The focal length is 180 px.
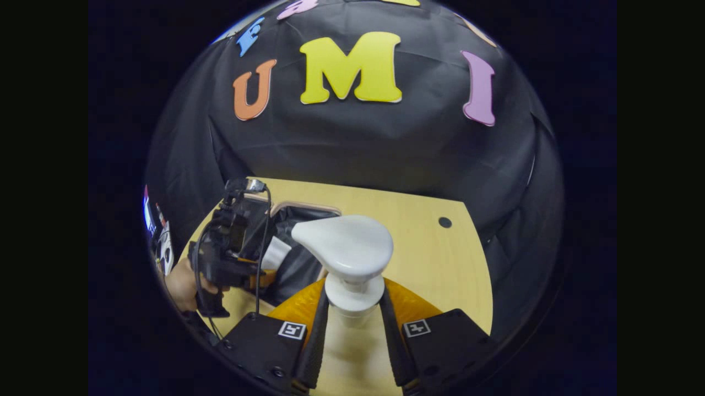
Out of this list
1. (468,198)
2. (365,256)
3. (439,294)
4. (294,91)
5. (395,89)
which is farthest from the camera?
(468,198)

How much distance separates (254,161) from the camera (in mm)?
753

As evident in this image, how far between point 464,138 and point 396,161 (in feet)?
0.901

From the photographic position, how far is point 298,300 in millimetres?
94

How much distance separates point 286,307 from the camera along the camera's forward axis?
0.083 metres

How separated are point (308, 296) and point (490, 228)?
104.2 centimetres

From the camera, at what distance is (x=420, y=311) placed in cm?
7.6

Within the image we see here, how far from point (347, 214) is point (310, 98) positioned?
1.576 ft

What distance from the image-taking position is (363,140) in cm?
55.6

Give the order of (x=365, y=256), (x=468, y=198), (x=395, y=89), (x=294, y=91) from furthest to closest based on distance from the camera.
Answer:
(x=468, y=198) → (x=294, y=91) → (x=395, y=89) → (x=365, y=256)

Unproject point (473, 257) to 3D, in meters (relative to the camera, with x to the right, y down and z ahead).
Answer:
(0.352, 0.191, 0.390)

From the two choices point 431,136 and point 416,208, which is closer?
point 431,136

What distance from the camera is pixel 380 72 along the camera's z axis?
382 millimetres

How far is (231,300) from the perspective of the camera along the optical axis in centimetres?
27.5

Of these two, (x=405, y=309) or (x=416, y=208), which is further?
(x=416, y=208)

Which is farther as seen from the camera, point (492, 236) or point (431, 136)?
point (492, 236)

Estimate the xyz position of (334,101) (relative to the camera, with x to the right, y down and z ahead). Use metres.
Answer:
(-0.066, -0.379, 0.482)

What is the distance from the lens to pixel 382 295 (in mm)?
103

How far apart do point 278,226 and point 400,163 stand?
1.577 ft

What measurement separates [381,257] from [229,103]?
3.280 feet

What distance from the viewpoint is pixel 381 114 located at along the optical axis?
481mm

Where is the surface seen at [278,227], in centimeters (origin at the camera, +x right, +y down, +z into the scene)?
(-23.2, 9.4, 48.2)

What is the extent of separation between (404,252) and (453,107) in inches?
20.77
